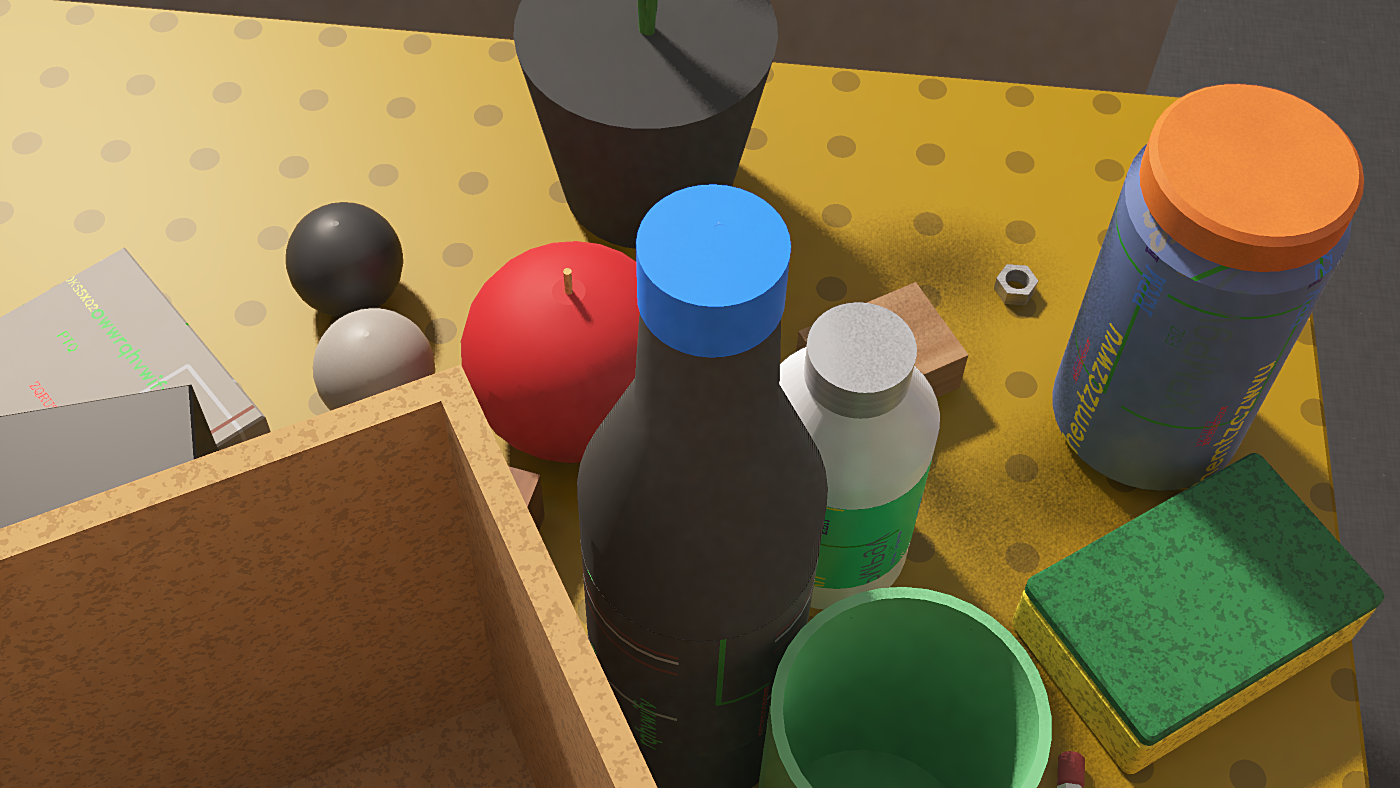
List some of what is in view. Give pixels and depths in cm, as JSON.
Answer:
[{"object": "ball", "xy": [369, 356], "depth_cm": 55.0}, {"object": "sponge", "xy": [1193, 610], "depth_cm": 51.7}]

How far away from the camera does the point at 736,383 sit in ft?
1.148

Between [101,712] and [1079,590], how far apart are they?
279mm

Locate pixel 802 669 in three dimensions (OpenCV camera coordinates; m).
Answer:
(0.026, 0.070, 0.440)

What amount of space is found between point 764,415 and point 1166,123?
18.3cm

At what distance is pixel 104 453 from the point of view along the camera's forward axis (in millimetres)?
458

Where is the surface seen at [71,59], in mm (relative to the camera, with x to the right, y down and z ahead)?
(-244, -130, 670)

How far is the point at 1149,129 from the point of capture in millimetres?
662

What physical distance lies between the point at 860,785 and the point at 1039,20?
56.4 cm

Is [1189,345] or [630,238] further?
[630,238]

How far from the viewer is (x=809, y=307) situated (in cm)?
61.2

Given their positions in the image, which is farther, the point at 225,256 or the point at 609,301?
the point at 225,256

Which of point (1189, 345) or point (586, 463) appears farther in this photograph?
point (1189, 345)

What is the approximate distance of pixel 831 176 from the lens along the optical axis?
645 millimetres

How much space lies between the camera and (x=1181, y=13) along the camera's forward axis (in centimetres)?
172.0

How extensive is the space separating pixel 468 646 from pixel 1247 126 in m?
0.264

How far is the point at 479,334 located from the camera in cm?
53.6

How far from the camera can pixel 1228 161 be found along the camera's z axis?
1.562 ft
